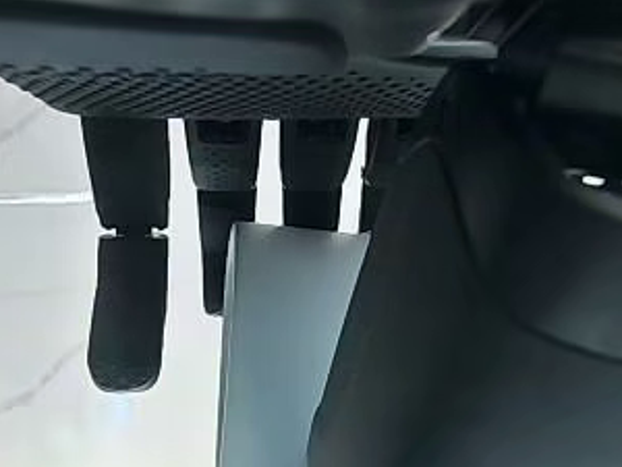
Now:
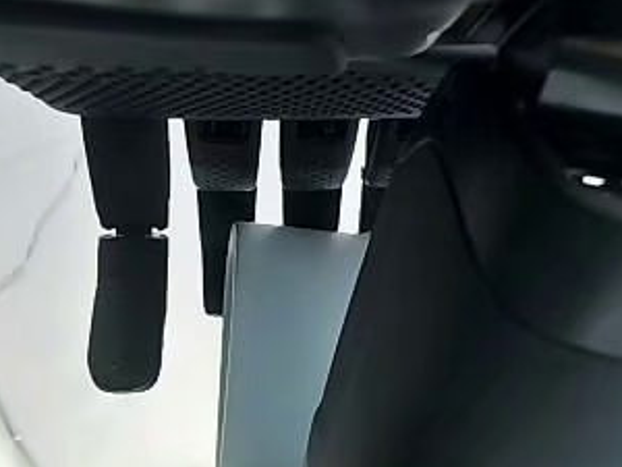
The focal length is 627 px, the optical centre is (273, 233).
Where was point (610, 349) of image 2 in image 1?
on the gripper
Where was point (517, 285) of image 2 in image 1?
on the gripper
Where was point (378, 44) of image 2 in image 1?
on the gripper
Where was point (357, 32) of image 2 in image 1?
on the gripper
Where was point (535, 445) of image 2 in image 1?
on the gripper
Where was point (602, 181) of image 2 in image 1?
on the gripper
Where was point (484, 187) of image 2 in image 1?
on the gripper
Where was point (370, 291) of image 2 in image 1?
on the gripper
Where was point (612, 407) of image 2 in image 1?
on the gripper
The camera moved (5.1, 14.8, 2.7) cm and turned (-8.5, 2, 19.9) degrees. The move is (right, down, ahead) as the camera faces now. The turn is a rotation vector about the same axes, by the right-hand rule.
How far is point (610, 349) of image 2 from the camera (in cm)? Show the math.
Match in image 1: it moves with the camera, so can't triangulate
Depth ≈ 6.0 cm
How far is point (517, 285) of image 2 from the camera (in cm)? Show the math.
Match in image 1: it moves with the camera, so can't triangulate
Depth ≈ 6.0 cm
